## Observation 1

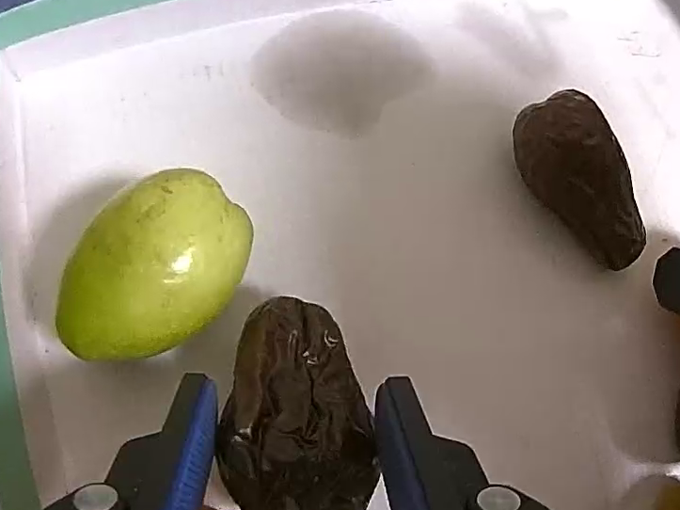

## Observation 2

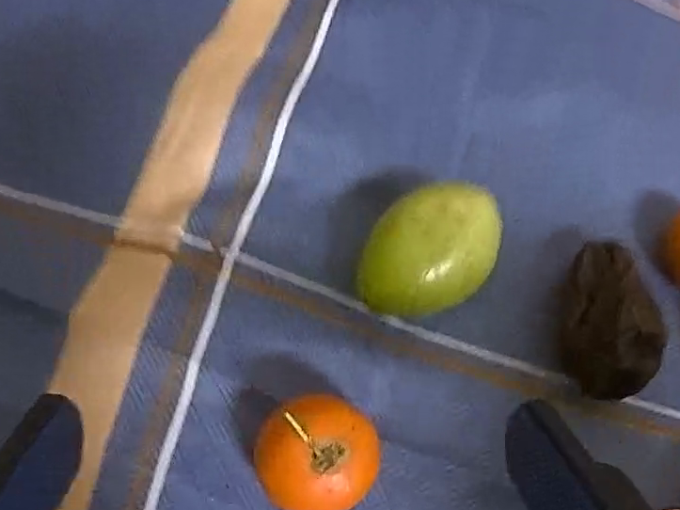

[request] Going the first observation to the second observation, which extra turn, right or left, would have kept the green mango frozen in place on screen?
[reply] right
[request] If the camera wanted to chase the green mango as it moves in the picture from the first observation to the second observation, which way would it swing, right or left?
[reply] right
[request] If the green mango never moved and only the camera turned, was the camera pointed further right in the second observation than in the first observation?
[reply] no
